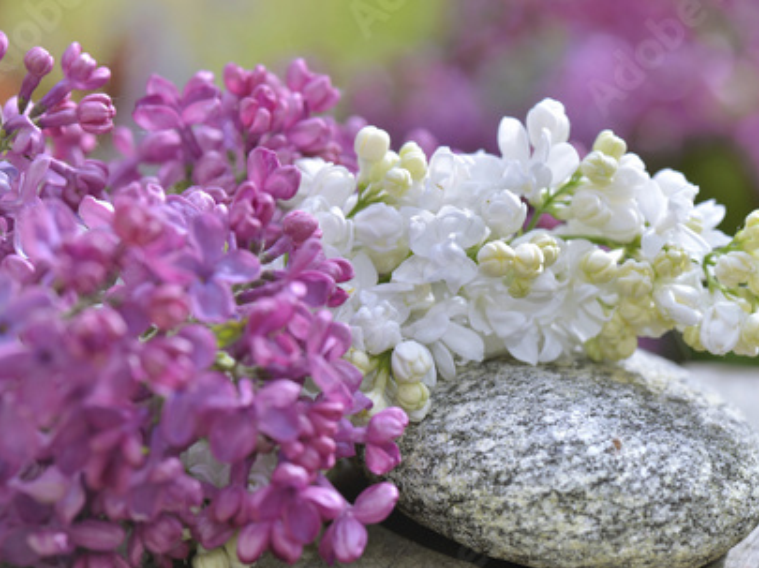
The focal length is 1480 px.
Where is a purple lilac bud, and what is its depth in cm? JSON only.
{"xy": [34, 74], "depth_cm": 31.1}
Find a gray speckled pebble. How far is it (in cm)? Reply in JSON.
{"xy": [585, 469], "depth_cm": 30.7}
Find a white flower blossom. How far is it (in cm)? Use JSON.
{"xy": [533, 274], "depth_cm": 31.6}
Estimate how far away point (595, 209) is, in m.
0.322
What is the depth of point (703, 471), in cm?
31.3
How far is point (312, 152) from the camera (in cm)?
35.0
